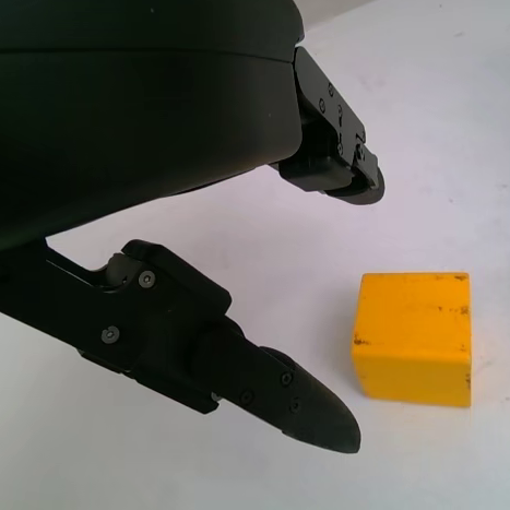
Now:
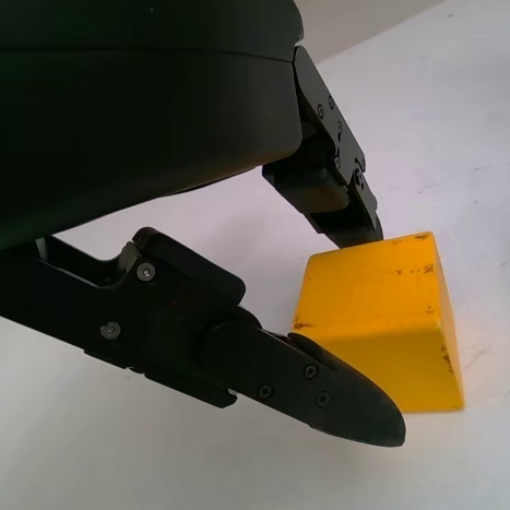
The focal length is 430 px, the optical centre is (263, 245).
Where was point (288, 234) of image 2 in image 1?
[322, 222]
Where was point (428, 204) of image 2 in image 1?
[453, 215]
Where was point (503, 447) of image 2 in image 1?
[495, 441]
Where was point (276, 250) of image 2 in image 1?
[311, 237]
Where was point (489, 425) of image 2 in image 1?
[486, 424]
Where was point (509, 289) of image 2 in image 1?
out of view
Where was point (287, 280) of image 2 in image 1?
[322, 270]
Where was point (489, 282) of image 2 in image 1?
[500, 303]
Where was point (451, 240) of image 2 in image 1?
[471, 257]
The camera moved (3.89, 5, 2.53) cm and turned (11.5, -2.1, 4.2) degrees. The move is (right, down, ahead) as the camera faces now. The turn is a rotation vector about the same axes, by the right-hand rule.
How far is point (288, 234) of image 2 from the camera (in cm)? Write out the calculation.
In image 1: (322, 222)
Lens distortion: small
Corrected for the turn = (322, 222) rotated by (-11.5, 2.1, -4.2) degrees = (340, 304)
Shift in y = 304 - 234 = 70 px
Pixels from centre = 304 - 245 = 59 px
Depth = (focal length · move down - pixels from centre · move ahead) / shift = (430 · 5 - 59 · 2.53) / 70 = (2150 - 149.27) / 70 = 2000.73 / 70 = 28.6 cm
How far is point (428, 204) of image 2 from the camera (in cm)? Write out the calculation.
In image 1: (453, 215)
Lens distortion: small
Corrected for the turn = (453, 215) rotated by (-11.5, 2.1, -4.2) degrees = (473, 287)
Shift in y = 287 - 204 = 83 px
Pixels from centre = 287 - 245 = 42 px
Depth = (focal length · move down - pixels from centre · move ahead) / shift = (430 · 5 - 42 · 2.53) / 83 = (2150 - 106.26) / 83 = 2043.74 / 83 = 24.6 cm
